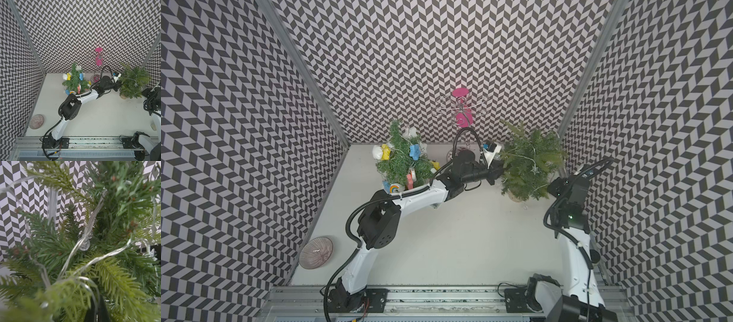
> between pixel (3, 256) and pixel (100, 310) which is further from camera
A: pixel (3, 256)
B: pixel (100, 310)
A
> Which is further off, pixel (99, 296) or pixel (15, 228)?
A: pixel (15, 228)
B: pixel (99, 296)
A
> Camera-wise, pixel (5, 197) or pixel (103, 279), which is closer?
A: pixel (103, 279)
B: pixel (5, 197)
A
